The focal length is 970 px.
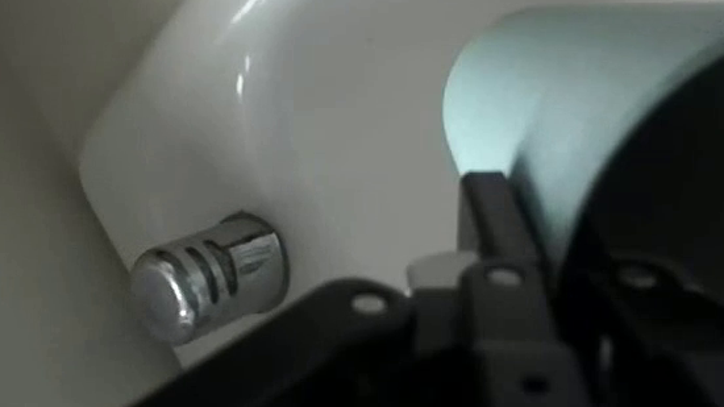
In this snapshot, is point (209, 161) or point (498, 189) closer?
point (498, 189)

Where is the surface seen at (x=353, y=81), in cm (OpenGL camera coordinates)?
(-0.4, 5.6, -43.4)

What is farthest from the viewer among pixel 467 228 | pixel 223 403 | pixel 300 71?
pixel 300 71

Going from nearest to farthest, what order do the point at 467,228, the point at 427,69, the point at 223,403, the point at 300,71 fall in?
the point at 223,403
the point at 467,228
the point at 300,71
the point at 427,69

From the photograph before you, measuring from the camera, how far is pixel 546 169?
0.497 ft

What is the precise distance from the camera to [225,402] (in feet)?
0.339

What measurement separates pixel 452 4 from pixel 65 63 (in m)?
0.205

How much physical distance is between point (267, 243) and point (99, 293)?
123 millimetres

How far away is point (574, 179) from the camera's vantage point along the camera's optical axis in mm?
140

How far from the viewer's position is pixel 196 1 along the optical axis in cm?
42.5

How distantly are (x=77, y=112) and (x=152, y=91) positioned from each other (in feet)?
0.227

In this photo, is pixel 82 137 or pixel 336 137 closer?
pixel 336 137

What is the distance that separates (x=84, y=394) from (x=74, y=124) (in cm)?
14.1

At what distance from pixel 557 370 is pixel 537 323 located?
1.7 centimetres

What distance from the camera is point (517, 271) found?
5.16 inches

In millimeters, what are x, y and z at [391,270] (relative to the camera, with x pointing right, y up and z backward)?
(12, -28, -413)

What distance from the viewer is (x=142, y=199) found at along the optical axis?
48.0 centimetres

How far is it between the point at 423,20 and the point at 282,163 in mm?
100

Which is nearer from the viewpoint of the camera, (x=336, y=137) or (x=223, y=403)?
(x=223, y=403)

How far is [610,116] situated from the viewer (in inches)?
5.41

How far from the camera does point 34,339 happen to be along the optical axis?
1.546 feet

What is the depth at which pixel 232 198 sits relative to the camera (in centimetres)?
44.3

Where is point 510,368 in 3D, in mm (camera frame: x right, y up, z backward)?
(15, -17, -102)
